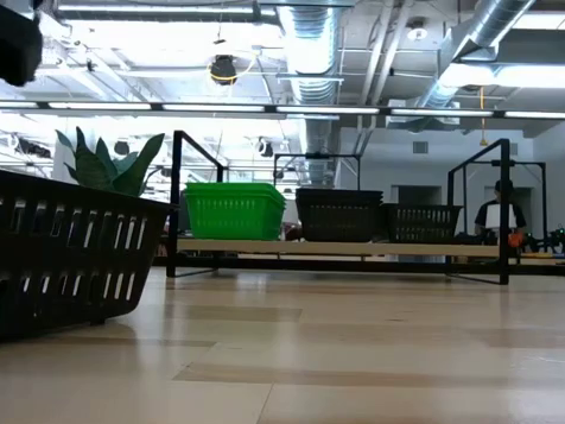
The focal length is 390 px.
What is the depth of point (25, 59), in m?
0.300
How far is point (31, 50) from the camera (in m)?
0.304
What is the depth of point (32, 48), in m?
0.304
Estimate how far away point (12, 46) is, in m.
0.290
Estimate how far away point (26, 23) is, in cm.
29.5
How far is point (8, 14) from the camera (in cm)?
29.0
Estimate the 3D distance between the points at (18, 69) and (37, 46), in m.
0.024
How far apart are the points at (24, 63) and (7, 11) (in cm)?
3.7
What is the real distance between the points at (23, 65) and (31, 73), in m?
0.028
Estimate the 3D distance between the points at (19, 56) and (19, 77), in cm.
3.2
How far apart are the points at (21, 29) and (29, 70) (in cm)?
3.6
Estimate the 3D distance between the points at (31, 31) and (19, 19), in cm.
1.0
